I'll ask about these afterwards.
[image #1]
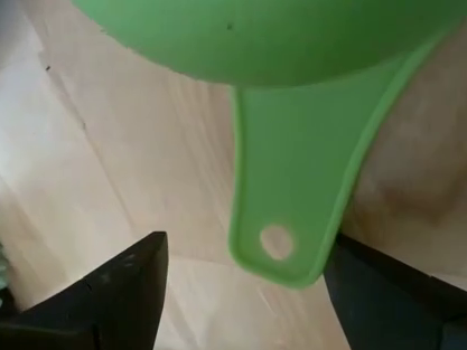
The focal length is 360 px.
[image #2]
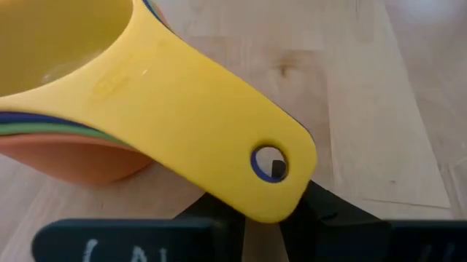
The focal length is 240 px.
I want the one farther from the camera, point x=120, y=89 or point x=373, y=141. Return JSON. {"value": "point x=373, y=141"}
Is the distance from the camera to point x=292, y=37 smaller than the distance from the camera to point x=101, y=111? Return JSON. {"value": false}
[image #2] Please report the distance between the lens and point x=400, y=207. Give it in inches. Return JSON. {"value_in": 3.7}
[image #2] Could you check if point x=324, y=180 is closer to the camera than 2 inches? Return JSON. {"value": false}
